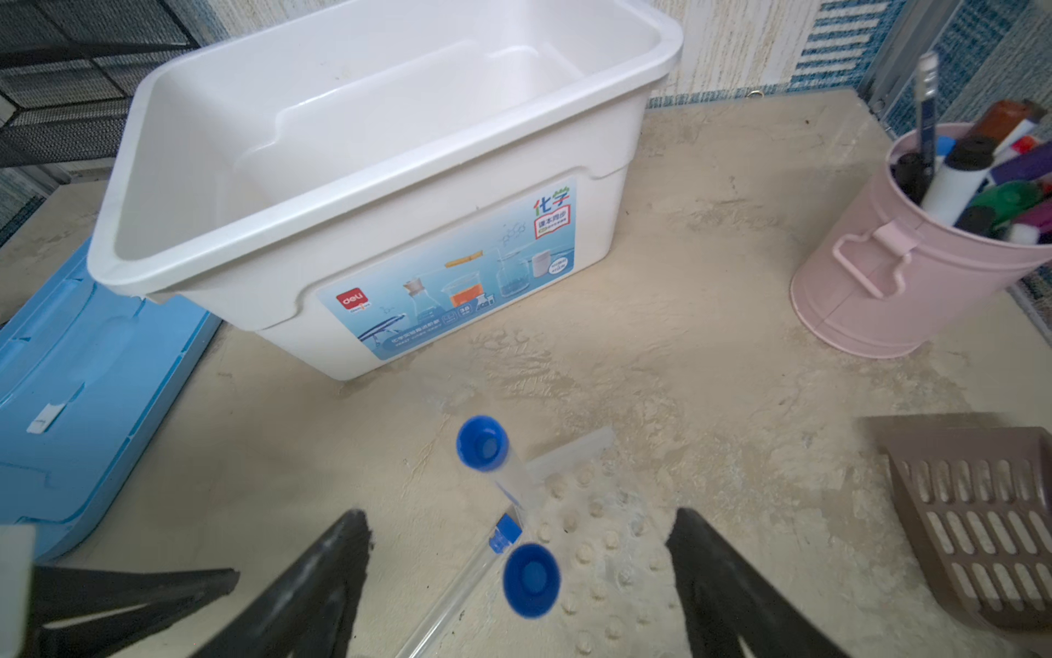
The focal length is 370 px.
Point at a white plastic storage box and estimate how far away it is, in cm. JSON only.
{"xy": [326, 234], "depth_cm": 19.4}
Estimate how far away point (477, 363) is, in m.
0.316
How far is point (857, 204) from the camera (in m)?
0.237
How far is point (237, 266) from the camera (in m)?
0.186
